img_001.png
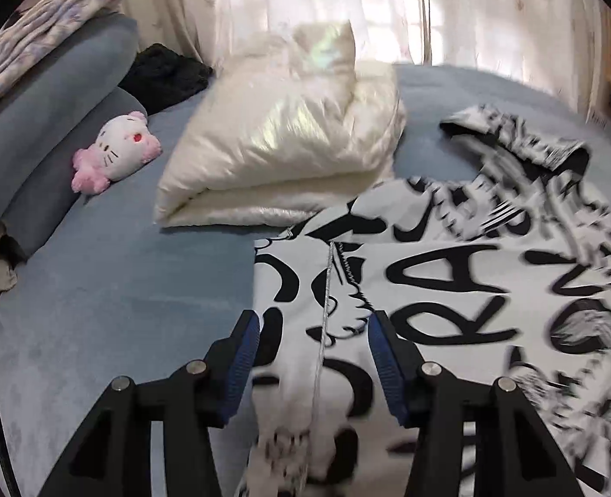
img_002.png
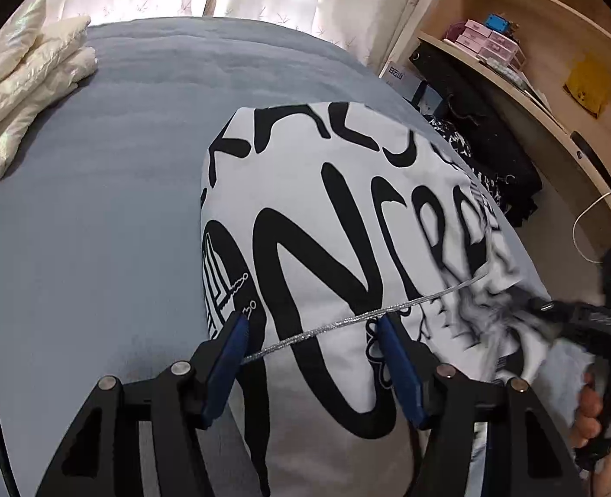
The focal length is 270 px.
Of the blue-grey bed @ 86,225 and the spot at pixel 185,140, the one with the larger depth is the spot at pixel 185,140.
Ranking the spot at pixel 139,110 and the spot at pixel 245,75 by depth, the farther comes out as the spot at pixel 245,75.
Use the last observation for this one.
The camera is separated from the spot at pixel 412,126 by 54.1 cm.
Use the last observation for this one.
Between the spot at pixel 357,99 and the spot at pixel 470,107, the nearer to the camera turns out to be the spot at pixel 357,99.
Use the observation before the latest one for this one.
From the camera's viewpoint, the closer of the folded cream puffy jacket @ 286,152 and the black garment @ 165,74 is the folded cream puffy jacket.
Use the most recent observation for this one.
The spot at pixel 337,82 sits 54.6 cm from the camera.
